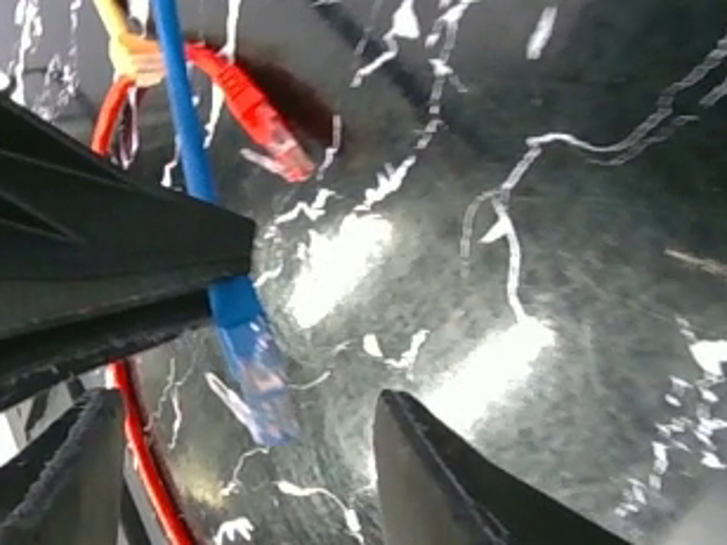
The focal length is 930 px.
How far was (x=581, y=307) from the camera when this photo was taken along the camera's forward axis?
0.187 m

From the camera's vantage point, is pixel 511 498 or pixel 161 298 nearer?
pixel 511 498

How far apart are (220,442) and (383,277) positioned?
0.124 meters

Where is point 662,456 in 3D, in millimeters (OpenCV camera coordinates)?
(55, 34, 179)

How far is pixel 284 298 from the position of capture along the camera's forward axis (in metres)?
0.275

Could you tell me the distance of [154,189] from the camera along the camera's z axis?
0.176 meters

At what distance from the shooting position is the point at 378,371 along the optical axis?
244 mm

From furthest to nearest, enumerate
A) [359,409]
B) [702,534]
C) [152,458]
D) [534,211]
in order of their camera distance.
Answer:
1. [152,458]
2. [359,409]
3. [534,211]
4. [702,534]

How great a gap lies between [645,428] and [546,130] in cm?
6.0

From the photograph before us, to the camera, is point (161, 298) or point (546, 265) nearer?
point (161, 298)

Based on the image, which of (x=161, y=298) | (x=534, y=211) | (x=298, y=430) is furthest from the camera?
(x=298, y=430)

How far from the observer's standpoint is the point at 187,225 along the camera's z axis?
17.1cm

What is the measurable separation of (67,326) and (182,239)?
2.7 centimetres

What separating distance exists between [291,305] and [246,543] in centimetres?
10.5

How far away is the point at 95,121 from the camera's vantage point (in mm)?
365

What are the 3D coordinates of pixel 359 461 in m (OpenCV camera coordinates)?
(-0.001, 0.053, 0.259)

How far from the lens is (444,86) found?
0.672 ft

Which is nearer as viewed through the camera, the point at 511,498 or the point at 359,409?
the point at 511,498

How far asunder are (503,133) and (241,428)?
16.0cm

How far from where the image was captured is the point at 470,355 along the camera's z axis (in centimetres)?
21.5

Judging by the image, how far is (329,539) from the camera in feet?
0.918

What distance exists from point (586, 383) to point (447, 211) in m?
0.050

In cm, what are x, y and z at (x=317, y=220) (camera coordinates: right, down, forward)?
(-1.3, -1.4, 25.4)
